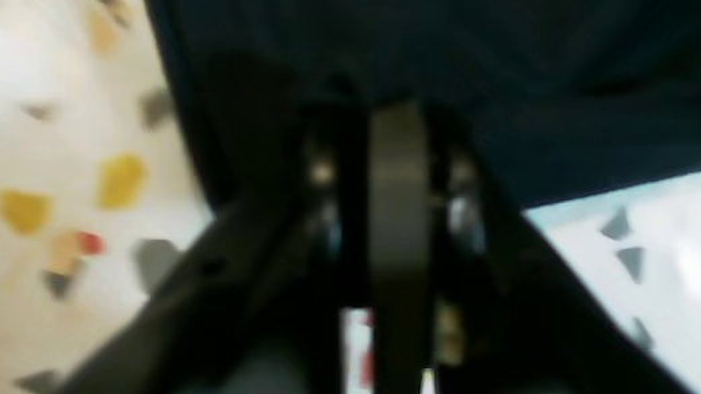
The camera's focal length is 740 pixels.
From the camera, how far is the spot at pixel (547, 150), in metres? Reply in plain English.
Answer: Close to 0.167 metres.
What's the range from the camera to the spot at pixel (624, 87), in metres? Reply in plain English.
Answer: Estimated at 0.168 metres.
At what distance from the camera does the spot at pixel (62, 256) appear, in metres? Reply in plain English.
Answer: 0.184 metres or so.
